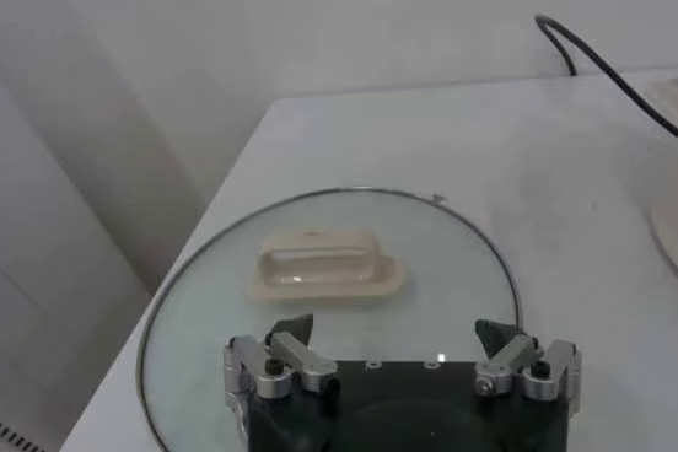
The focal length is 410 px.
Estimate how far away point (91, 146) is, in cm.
69.2
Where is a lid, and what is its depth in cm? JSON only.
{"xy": [412, 326], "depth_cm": 29.2}
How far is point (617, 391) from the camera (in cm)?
24.4
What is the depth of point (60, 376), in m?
0.549
